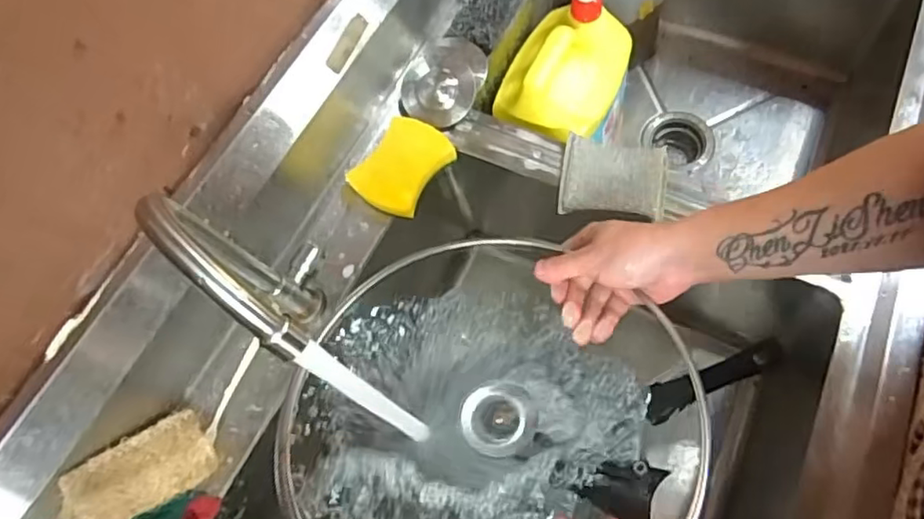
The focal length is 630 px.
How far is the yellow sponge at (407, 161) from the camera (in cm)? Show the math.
Endpoints: (432, 126), (371, 207)
Physical size ~ 10.8 cm
Size in the image = sqrt((432 - 371)**2 + (207 - 126)**2) = 101 px
Distance from the camera = focal length * physical size / size in the image = 630 * 10.8 / 101 = 67.4 cm
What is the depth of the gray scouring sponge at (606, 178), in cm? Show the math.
Endpoints: (560, 174), (666, 183)
Physical size ~ 11.1 cm
Size in the image = sqrt((666 - 560)**2 + (183 - 174)**2) = 106 px
Distance from the camera = focal length * physical size / size in the image = 630 * 11.1 / 106 = 66.0 cm
